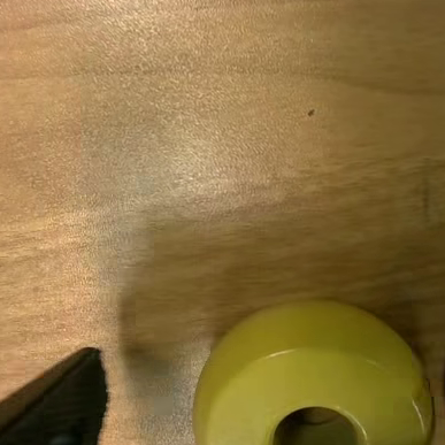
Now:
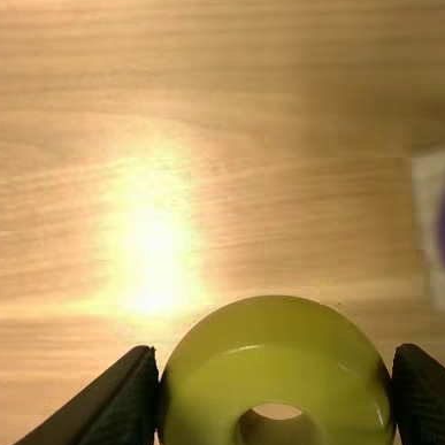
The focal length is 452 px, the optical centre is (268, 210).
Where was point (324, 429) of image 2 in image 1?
moved
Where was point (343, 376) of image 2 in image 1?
moved
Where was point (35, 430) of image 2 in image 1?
on the gripper
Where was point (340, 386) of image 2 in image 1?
moved
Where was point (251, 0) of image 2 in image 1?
out of view
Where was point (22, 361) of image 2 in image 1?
out of view
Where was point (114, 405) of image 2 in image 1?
on the gripper
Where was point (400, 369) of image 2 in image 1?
on the gripper
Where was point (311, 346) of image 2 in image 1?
moved
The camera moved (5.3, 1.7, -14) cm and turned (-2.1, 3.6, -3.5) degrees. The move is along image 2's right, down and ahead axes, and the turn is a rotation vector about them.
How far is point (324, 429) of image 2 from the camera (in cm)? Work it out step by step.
Match in image 1: it moved, so can't triangulate
Depth by eye ≈ 8.3 cm
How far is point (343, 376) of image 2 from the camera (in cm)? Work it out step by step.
Match in image 1: it moved, so can't triangulate
Depth by eye ≈ 8.0 cm
